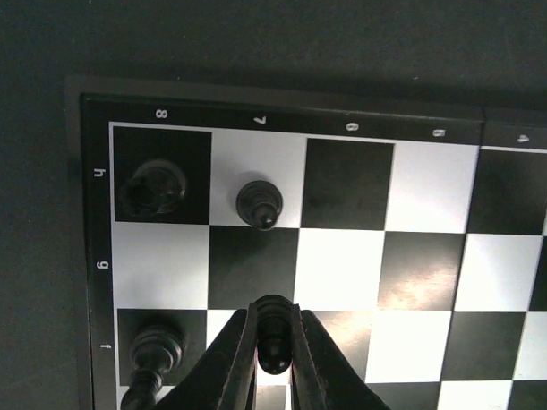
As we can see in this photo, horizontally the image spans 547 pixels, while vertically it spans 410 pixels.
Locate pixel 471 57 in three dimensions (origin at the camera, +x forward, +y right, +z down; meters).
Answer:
(0.134, 0.076, -0.057)

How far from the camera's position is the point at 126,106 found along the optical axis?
11.0cm

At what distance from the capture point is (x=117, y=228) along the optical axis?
0.117 meters

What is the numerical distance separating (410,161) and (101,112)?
10.4 cm

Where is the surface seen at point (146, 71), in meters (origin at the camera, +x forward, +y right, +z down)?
(0.123, -0.045, -0.047)

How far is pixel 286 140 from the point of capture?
11.8cm

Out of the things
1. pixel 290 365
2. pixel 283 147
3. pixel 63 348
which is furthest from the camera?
pixel 63 348

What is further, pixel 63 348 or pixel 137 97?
pixel 63 348

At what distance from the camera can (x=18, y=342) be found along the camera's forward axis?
0.137 metres

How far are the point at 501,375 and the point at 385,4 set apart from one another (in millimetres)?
156

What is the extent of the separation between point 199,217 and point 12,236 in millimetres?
73

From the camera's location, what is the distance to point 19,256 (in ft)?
0.429

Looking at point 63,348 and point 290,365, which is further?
point 63,348

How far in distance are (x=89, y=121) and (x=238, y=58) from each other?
55 mm

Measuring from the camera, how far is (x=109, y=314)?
12.3 centimetres

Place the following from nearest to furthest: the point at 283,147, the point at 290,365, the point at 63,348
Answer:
the point at 290,365
the point at 283,147
the point at 63,348

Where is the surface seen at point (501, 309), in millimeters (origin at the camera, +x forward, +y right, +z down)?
(139, 91, 42)

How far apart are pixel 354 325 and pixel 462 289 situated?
0.146 feet

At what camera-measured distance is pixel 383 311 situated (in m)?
0.134

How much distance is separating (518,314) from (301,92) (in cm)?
12.4

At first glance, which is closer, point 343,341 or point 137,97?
point 137,97

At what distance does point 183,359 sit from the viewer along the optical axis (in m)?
0.128

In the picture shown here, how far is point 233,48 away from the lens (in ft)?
0.408
